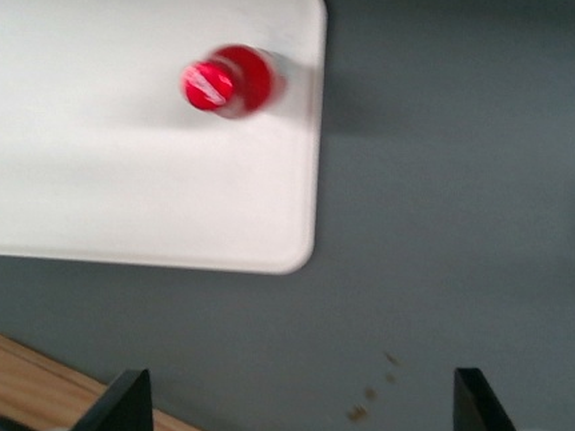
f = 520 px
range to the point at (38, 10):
17.9 inches
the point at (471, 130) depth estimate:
17.8 inches
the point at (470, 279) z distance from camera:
19.4 inches
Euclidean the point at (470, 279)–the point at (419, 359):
3.9 inches
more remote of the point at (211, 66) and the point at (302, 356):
the point at (302, 356)
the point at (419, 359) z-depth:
20.5 inches
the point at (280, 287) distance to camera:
20.1 inches
